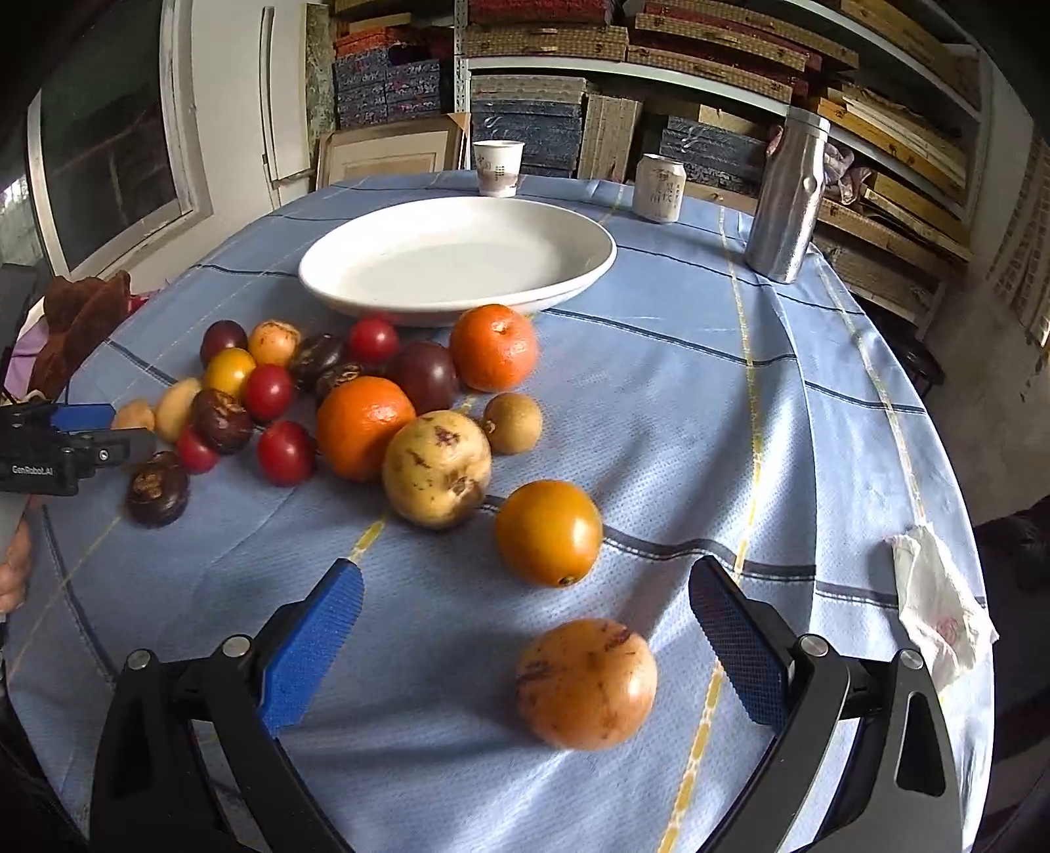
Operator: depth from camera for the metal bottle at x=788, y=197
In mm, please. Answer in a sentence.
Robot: The camera is separated from the metal bottle at x=788, y=197 by 301 millimetres.
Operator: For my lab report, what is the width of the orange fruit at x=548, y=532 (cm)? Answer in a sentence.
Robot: Width-wise, the orange fruit at x=548, y=532 comes in at 3.8 centimetres.
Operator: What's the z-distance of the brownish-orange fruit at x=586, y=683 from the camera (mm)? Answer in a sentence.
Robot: From the viewpoint of this photo, the brownish-orange fruit at x=586, y=683 is 94 millimetres away.
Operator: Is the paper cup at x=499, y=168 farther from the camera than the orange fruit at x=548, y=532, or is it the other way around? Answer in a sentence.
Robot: Between the paper cup at x=499, y=168 and the orange fruit at x=548, y=532, the one lying at greater depth is the paper cup.
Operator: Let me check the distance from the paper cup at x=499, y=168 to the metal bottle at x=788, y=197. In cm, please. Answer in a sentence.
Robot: The segment joining the paper cup at x=499, y=168 and the metal bottle at x=788, y=197 has a length of 37.3 centimetres.
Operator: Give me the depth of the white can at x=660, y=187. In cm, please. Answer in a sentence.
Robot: Measured from the camera, the white can at x=660, y=187 is 41.3 centimetres away.
